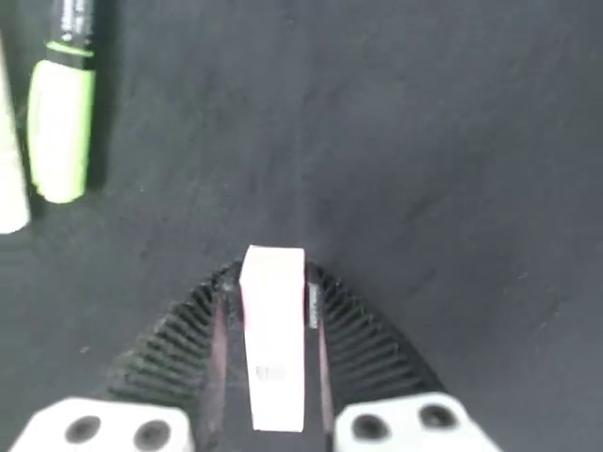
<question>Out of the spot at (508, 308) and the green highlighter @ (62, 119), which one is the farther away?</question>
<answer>the spot at (508, 308)</answer>
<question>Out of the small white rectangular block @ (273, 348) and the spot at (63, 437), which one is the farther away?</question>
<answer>the small white rectangular block @ (273, 348)</answer>
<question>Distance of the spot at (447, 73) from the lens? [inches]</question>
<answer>about 5.4 inches</answer>
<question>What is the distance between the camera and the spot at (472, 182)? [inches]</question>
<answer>about 6.0 inches</answer>
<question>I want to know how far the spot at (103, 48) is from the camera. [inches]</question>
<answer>about 5.0 inches</answer>
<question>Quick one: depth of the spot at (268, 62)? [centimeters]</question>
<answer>about 13.2 centimeters</answer>
